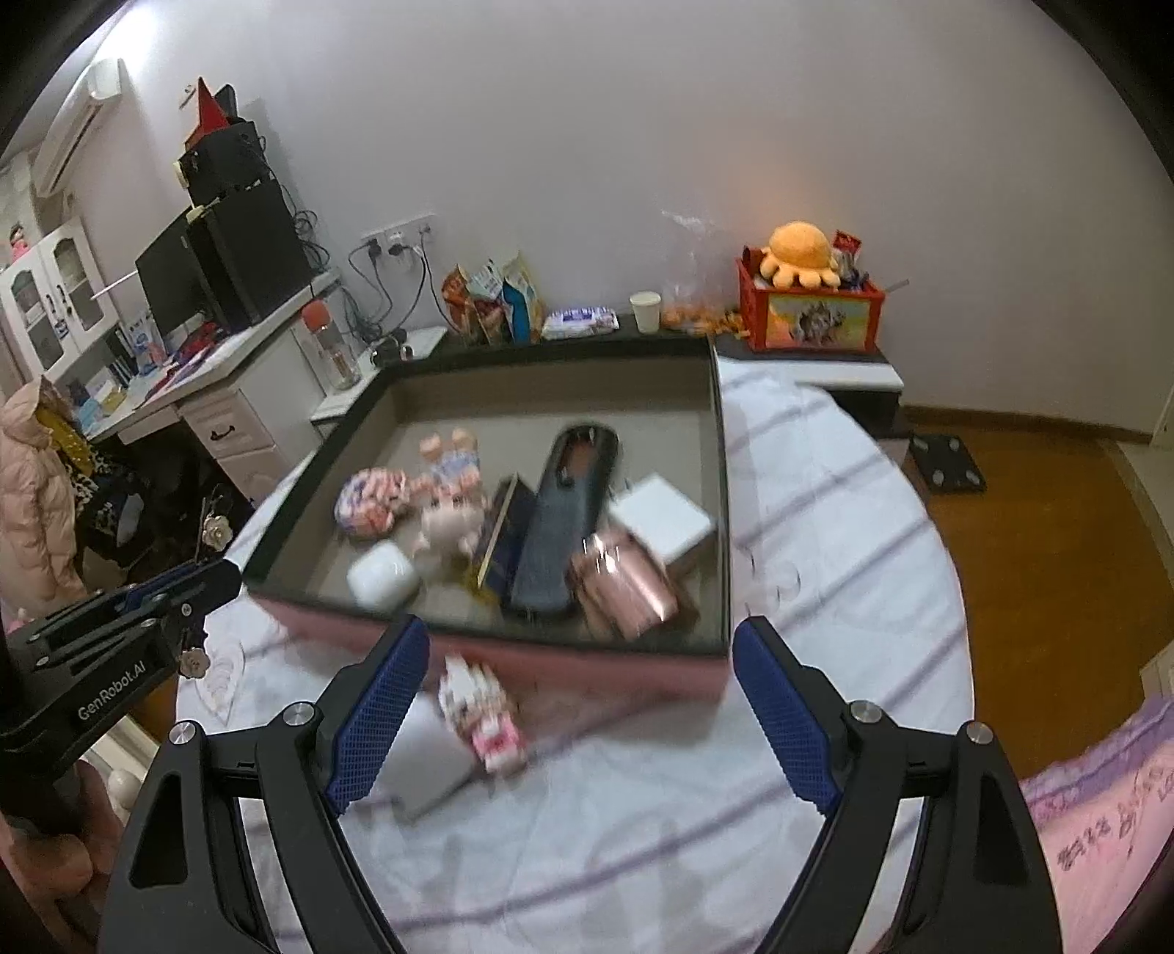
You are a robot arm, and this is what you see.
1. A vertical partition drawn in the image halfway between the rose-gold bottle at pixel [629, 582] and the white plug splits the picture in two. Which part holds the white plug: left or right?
left
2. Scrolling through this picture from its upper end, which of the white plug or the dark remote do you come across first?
the dark remote
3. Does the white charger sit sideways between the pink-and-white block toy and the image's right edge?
yes
